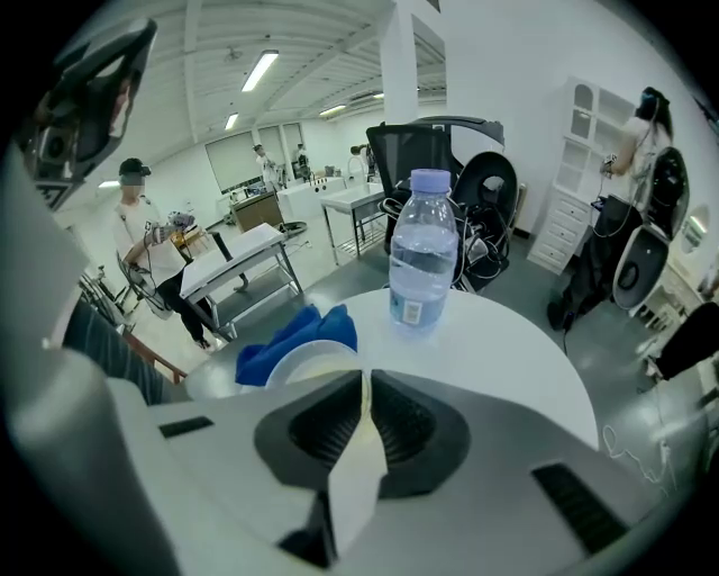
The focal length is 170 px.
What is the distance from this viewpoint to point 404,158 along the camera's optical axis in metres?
0.649

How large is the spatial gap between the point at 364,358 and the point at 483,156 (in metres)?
0.880

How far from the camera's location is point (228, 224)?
3.693 m

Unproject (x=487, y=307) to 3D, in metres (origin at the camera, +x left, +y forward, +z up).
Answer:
(-0.198, 0.243, -0.036)

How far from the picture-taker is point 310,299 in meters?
1.251

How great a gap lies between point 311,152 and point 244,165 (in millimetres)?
2150

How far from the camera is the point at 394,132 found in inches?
23.43

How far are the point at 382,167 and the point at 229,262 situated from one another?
0.912 metres

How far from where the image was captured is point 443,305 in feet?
0.601

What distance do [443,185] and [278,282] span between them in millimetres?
1231

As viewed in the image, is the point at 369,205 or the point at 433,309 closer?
the point at 433,309

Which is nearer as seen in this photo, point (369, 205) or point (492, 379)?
point (492, 379)

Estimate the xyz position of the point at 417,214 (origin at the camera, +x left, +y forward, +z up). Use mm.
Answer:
(-41, 128, 58)

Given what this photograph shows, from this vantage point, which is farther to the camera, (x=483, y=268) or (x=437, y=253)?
(x=483, y=268)

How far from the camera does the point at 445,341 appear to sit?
0.214 m

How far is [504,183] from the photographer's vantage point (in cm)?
53.8

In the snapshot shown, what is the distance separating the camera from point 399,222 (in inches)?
5.66
